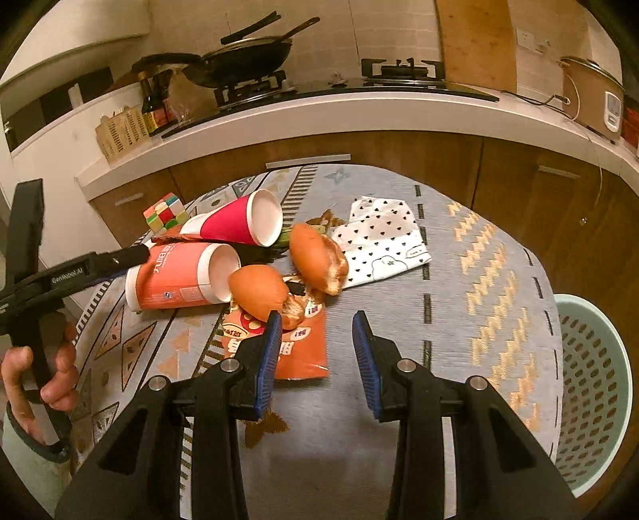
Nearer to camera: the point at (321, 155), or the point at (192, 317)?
The point at (192, 317)

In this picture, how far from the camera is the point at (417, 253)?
19.9 cm

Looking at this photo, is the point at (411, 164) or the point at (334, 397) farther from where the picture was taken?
The point at (411, 164)

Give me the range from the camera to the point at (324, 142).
35.5 cm

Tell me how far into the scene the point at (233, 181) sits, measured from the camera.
42.9 cm

